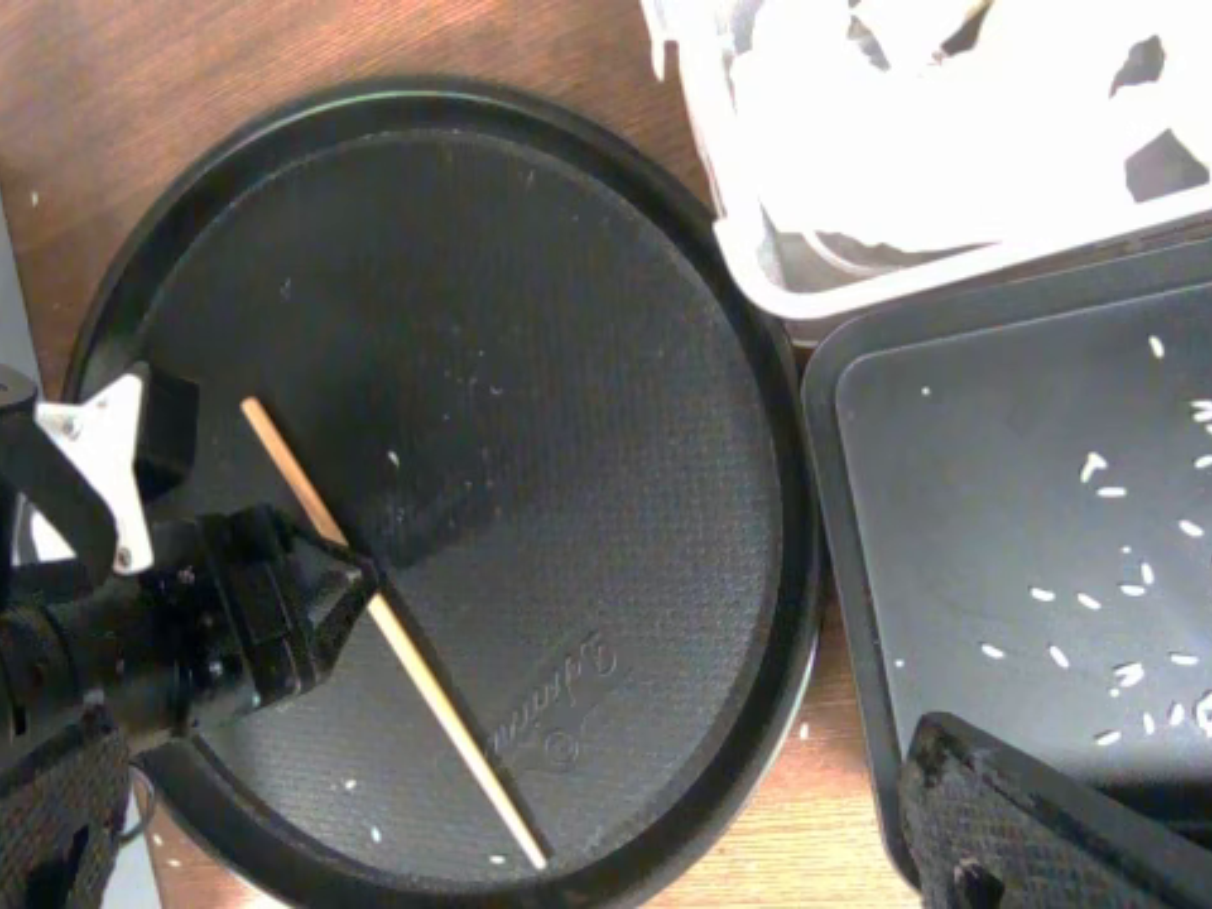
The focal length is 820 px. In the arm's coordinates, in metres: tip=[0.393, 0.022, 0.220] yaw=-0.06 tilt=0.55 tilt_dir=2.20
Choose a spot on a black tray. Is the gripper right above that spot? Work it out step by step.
Black tray: at (975, 387)
Spot straight below the gripper: (734, 542)
Error right in the image ≈ 0.078 m
Error up in the image ≈ 0.056 m
Image right, in the arm's axes = (cos(yaw), sin(yaw)) = (cos(-0.06), sin(-0.06)) = (0.998, -0.060)
Image up, in the arm's axes = (-sin(yaw), cos(yaw)) = (0.060, 0.998)
Move = error right × image right + error up × image up = 0.078 × (0.998, -0.060) + 0.056 × (0.060, 0.998) = (0.081, 0.051) m
Goal = tip + move = (0.393, 0.022) + (0.081, 0.051) = (0.474, 0.073) m
Distance to move = √(0.081² + 0.051²) = 0.096 m
Lined up (within 0.02 m)? 0.096 ≥ 0.02, so no
